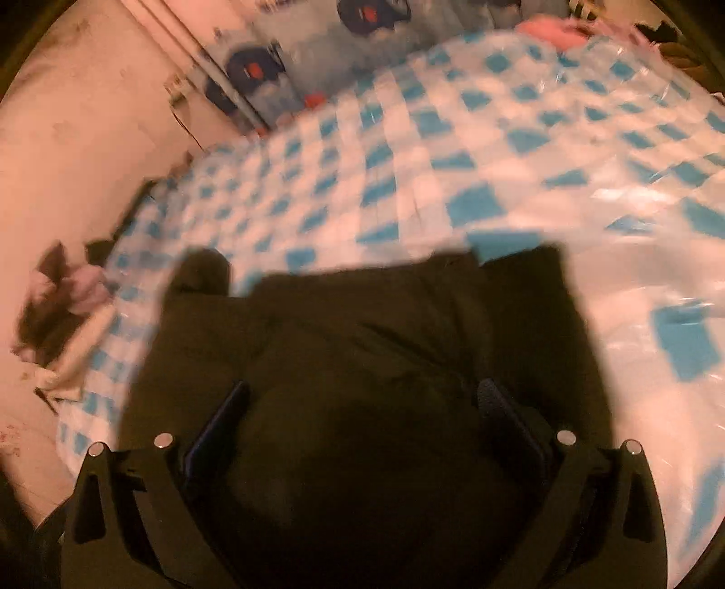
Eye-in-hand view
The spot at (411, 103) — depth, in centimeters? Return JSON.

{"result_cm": 48.3}

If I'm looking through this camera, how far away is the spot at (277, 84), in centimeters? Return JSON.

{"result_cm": 77.6}

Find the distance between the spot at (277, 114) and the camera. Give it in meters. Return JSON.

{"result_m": 0.851}

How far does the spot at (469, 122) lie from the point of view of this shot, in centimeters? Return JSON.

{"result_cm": 37.2}

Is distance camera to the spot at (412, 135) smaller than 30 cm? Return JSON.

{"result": false}

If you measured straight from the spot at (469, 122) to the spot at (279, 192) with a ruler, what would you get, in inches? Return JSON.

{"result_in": 16.1}

